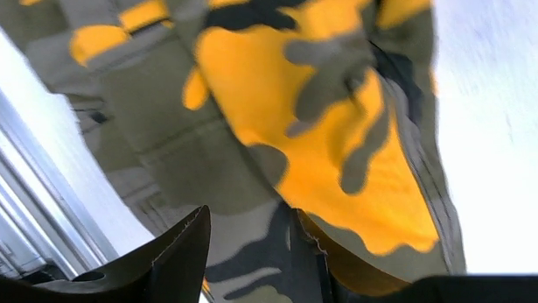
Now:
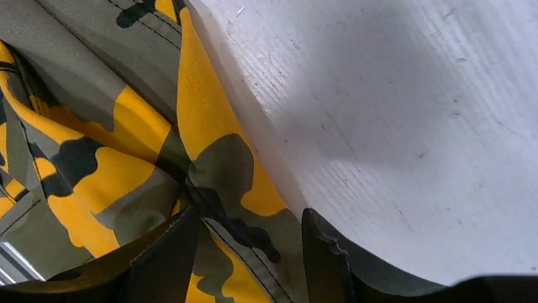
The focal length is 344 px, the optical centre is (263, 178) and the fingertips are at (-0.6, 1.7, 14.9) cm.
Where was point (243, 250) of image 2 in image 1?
[405, 124]
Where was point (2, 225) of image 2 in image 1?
[94, 64]
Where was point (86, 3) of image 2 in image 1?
out of view
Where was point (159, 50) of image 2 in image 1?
out of view
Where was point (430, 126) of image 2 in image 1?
out of view
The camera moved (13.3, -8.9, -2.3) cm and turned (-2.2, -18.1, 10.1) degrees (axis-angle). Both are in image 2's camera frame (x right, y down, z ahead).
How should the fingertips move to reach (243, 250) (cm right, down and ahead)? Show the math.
Match in image 1: (405, 124)
Lens distortion: small
With the camera's turn undone = (405, 124) rotated by (2.2, 18.1, -10.1) degrees = (542, 57)
Parallax in x = 542 - 243 = 299 px
Pixels from centre = 542 - 263 = 279 px
Depth = (focal length × move right - pixels from centre × move ahead) / parallax = (344 × 13.3 - 279 × (-2.3)) / 299 = (4575.2 - (-641.7)) / 299 = 5216.9 / 299 = 17.4 cm
Right of the camera = (x - centre x) × depth / focal length = (243 - 263) × 17.4 / 344 = -1.0 cm
Down from the camera = (y - centre y) × depth / focal length = (250 - 178) × 17.4 / 344 = 3.6 cm
Offset = (right, down, depth) - fingertips = (-1.0, 3.6, 17.4) - (-0.6, 1.7, 14.9) = (-0.4, 1.9, 2.5) cm
Is that point where the fingertips would close? no
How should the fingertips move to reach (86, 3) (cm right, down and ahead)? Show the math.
Match in image 1: out of view, so can't triangulate
Estimated depth ≈ 15.6 cm
Right of the camera ≈ -8.2 cm
Down from the camera ≈ -8.0 cm
Offset = (right, down, depth) - fingertips = (-8.2, -8.0, 15.6) - (-0.6, 1.7, 14.9) = (-7.6, -9.7, 0.7) cm
Is that point where the fingertips would close? no
